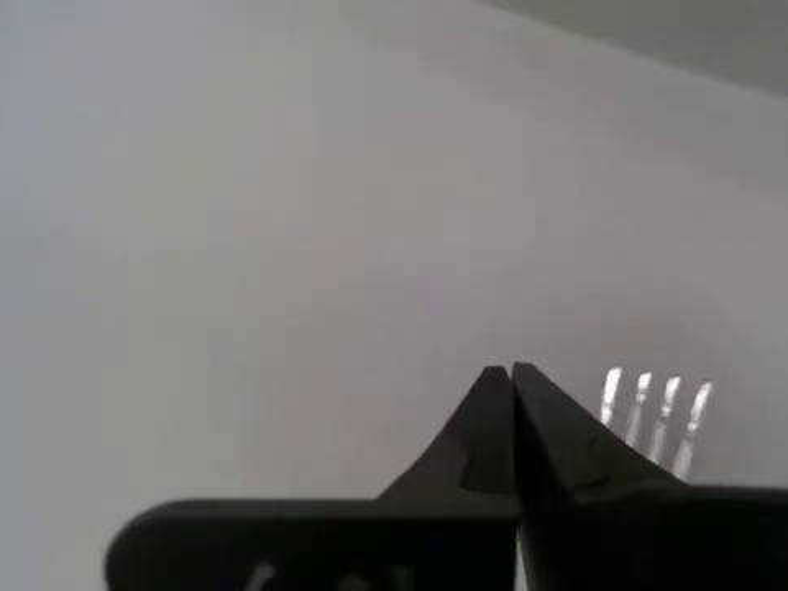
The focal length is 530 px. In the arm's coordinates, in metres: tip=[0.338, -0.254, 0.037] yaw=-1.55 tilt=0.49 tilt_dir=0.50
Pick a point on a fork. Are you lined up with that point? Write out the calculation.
Fork: at (660, 429)
Going straight down, the gripper lands at: (517, 374)
Offset right in the picture ~ 0.039 m
Offset up in the picture ~ -0.014 m
Picture right, in the arm's axes = (cos(yaw), sin(yaw)) = (cos(-1.55), sin(-1.55)) = (0.021, -1.000)
Picture up, in the arm's axes = (-sin(yaw), cos(yaw)) = (1.000, 0.021)
Move = offset right * picture right + offset up * picture up = 0.039 * (0.021, -1.000) + (-0.014) * (1.000, 0.021) = (-0.013, -0.039) m
New position = tip + move = (0.338, -0.254) + (-0.013, -0.039) = (0.325, -0.293) m
Length of the move = sqrt((-0.013)**2 + (-0.039)**2) = 0.041 m
Lined up (within 0.02 m)? 0.041 >= 0.02, so no
